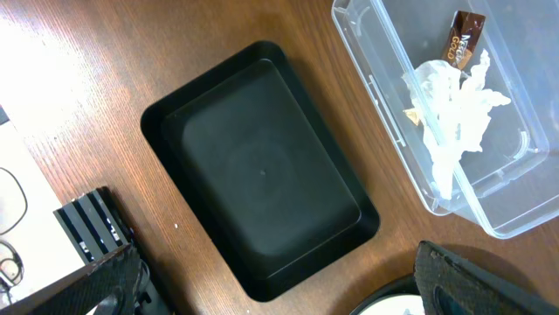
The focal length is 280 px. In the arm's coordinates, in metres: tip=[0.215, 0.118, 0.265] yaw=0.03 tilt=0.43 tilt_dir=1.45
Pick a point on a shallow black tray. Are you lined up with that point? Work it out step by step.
Shallow black tray: pixel (243, 144)
Where the gripper would land: (265, 177)
Offset right in the picture ≈ -0.029 m
Offset up in the picture ≈ 0.043 m
Picture right, in the arm's axes = (cos(yaw), sin(yaw)) = (cos(0.03), sin(0.03)) = (1.000, 0.030)
Picture up, in the arm's axes = (-sin(yaw), cos(yaw)) = (-0.030, 1.000)
Move = offset right × picture right + offset up × picture up = -0.029 × (1.000, 0.030) + 0.043 × (-0.030, 1.000) = (-0.030, 0.042) m
Goal = tip + move = (0.215, 0.118) + (-0.030, 0.042) = (0.185, 0.160) m
Length of the move = √((-0.030)² + 0.042²) = 0.052 m
Lined up (within 0.02 m)? 0.052 ≥ 0.02, so no
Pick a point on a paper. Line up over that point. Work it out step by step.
Paper: pixel (460, 105)
Where the gripper would land: (265, 177)
Offset right in the picture ≈ 0.234 m
Offset up in the picture ≈ 0.092 m
Picture right, in the arm's axes = (cos(yaw), sin(yaw)) = (cos(0.03), sin(0.03)) = (1.000, 0.030)
Picture up, in the arm's axes = (-sin(yaw), cos(yaw)) = (-0.030, 1.000)
Move = offset right × picture right + offset up × picture up = 0.234 × (1.000, 0.030) + 0.092 × (-0.030, 1.000) = (0.231, 0.099) m
Goal = tip + move = (0.215, 0.118) + (0.231, 0.099) = (0.446, 0.217) m
Length of the move = √(0.231² + 0.099²) = 0.251 m
Lined up already (within 0.02 m)? 0.251 ≥ 0.02, so no
